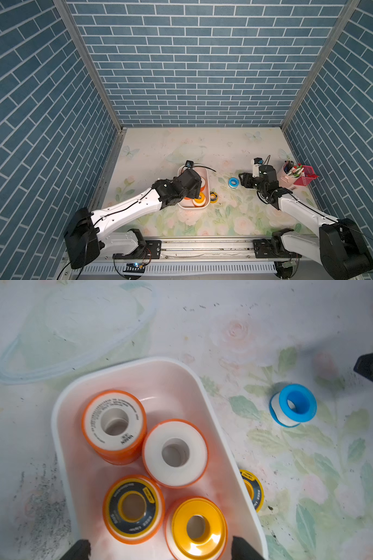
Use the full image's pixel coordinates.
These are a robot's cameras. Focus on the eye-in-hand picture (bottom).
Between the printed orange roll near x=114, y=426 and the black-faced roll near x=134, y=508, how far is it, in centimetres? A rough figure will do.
roughly 9 cm

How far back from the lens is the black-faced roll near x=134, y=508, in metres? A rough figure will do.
It's 0.20 m away.

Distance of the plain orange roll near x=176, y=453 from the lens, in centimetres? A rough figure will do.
Looks like 23 cm.

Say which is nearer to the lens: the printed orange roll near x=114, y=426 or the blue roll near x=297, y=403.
The closer one is the printed orange roll.

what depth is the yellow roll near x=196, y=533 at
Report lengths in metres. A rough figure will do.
0.21 m or so.

